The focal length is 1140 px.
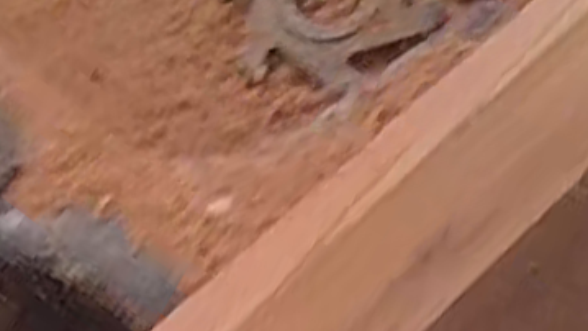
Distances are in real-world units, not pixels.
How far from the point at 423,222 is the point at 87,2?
10.56 inches

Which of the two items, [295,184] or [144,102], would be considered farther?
[144,102]

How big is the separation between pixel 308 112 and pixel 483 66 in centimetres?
16.5

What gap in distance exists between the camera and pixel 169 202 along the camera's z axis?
39.3cm

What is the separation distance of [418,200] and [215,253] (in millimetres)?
80

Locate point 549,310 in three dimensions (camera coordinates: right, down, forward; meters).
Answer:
(0.125, 0.071, 0.551)

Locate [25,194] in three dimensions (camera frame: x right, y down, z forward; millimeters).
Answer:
(-93, 10, 400)

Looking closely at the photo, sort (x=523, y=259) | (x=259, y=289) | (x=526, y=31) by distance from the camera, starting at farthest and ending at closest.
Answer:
(x=523, y=259) > (x=526, y=31) > (x=259, y=289)

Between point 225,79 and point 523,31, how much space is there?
20.1cm

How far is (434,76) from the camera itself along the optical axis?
1.342 ft

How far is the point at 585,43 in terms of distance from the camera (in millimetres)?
436

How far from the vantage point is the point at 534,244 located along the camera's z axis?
0.560 metres

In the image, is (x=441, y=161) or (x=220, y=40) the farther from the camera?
(x=220, y=40)

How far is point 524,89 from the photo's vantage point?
41.2 cm

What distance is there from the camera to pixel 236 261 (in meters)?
0.374

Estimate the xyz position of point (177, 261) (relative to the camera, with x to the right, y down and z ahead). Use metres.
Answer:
(-0.038, 0.031, 0.376)

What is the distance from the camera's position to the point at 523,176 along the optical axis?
443mm

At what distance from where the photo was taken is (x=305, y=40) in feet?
1.867

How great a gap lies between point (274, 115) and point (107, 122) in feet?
0.273

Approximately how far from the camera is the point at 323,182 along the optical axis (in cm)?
38.5

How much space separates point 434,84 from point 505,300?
0.621 ft

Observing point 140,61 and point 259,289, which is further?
point 140,61

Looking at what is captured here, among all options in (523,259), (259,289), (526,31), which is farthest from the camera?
(523,259)
